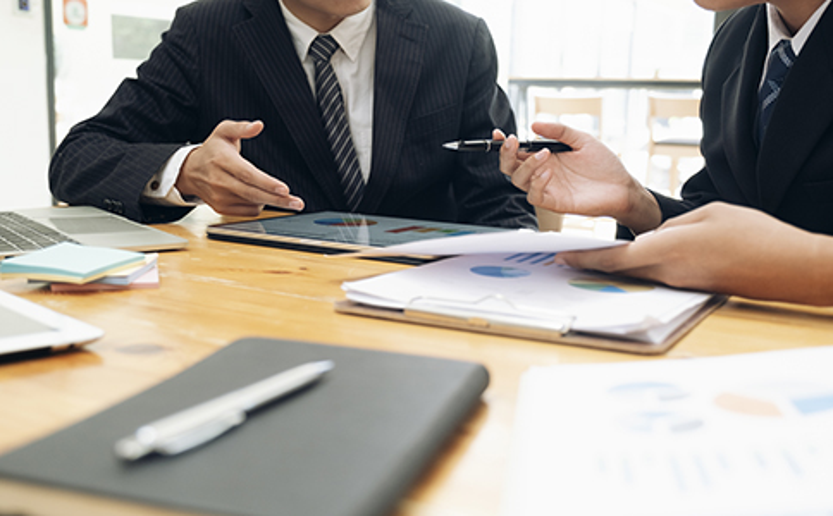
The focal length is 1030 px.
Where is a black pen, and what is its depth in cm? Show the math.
Location: (499, 143)
Endpoints: (443, 145), (572, 148)
Size in pixels = √((572 − 443)² + (148 − 145)²) = 129 px
Actual size ≈ 12.6 cm
Depth = focal length × actual size ÷ size in pixels = 1030 × 12.6 ÷ 129 = 100.6 cm
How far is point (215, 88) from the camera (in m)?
1.29
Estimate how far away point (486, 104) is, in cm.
137.1
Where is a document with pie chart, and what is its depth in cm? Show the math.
Location: (536, 294)
Endpoints: (346, 284), (711, 298)
Size in pixels = √((711 − 346)² + (298 − 284)²) = 365 px
Actual size ≈ 27.2 cm
Depth = focal length × actual size ÷ size in pixels = 1030 × 27.2 ÷ 365 = 76.8 cm
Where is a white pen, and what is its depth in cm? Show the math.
Location: (215, 415)
Endpoints: (119, 456), (333, 363)
Size in pixels = √((333 − 119)² + (456 − 363)²) = 233 px
Actual size ≈ 12.2 cm
Depth = focal length × actual size ÷ size in pixels = 1030 × 12.2 ÷ 233 = 53.9 cm
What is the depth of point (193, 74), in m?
1.30
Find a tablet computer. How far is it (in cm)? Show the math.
Location: (341, 233)
Endpoints: (207, 229), (506, 229)
Size in pixels = 506 − 207 = 299 px
Actual size ≈ 29.1 cm
Depth = focal length × actual size ÷ size in pixels = 1030 × 29.1 ÷ 299 = 100.2 cm
